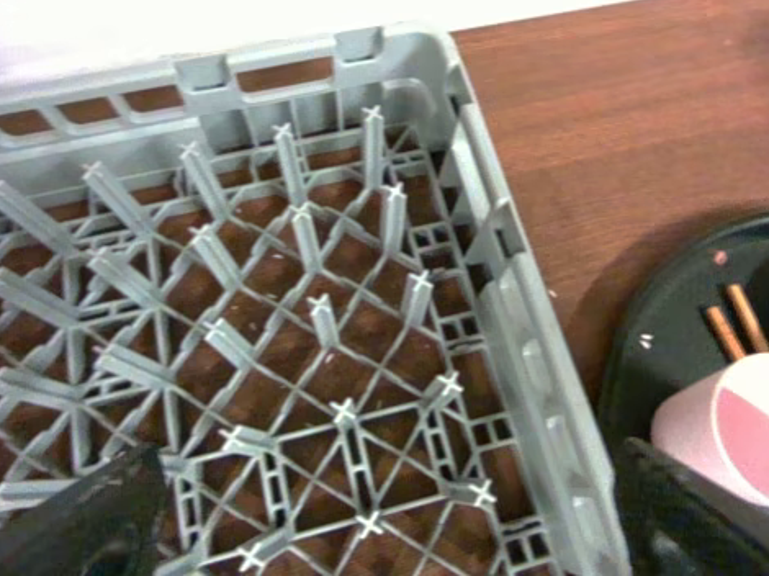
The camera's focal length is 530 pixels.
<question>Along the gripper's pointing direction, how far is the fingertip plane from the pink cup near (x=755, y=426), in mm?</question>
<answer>150 millimeters</answer>
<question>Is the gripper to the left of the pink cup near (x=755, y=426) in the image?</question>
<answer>yes</answer>
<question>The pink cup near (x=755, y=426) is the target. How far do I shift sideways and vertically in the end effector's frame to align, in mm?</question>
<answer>195 millimeters right, 122 millimeters down</answer>
